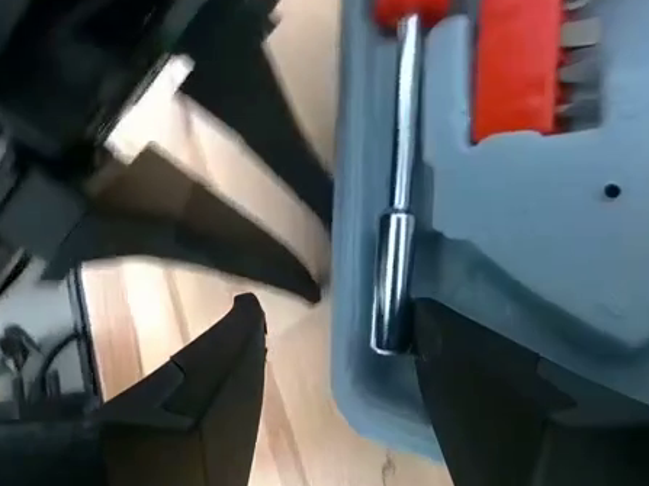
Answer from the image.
Q1. What distance separates the spot at pixel 154,215 from the camera, in m?
A1. 0.114m

Q2. What distance separates the spot at pixel 517,105 from the camera, in m?
A2. 0.096m

Q3. What distance separates the spot at pixel 48,47 from the camera, in m?
A3. 0.095m

Q4. What distance separates the spot at pixel 411,319 from the camera, in m?
A4. 0.108m

Q5. What distance separates the spot at pixel 251,428 from the camera, in m?
A5. 0.089m

Q6. What distance separates the spot at pixel 82,405 from the camera, in m?
A6. 0.251m

Q7. What distance is the spot at pixel 384,29 from the camera at, in m?
A7. 0.115m

Q8. How far apart, point to point, are the spot at pixel 411,319 and the spot at pixel 251,428, in m?
A8. 0.042m

